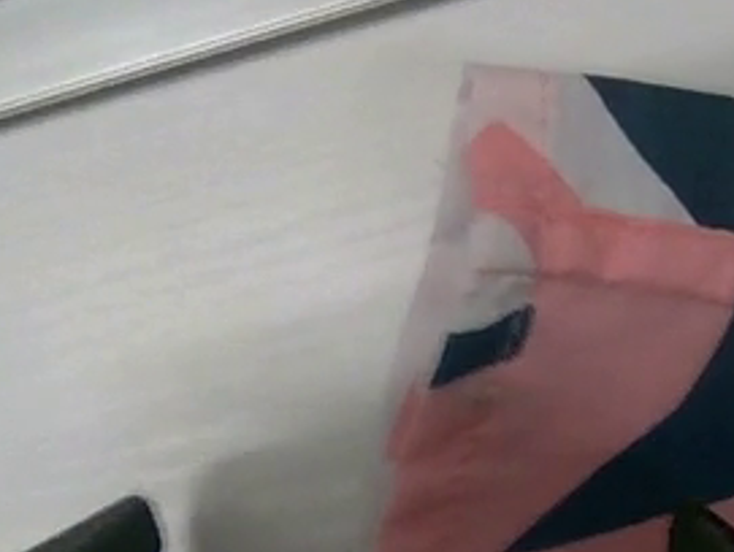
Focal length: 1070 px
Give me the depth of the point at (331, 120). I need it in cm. 17.0 centimetres
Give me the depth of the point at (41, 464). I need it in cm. 17.0 centimetres
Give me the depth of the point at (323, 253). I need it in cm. 16.6 centimetres
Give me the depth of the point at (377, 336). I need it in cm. 16.2 centimetres
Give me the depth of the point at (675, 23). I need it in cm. 16.2 centimetres
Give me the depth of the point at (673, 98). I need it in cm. 15.6 centimetres
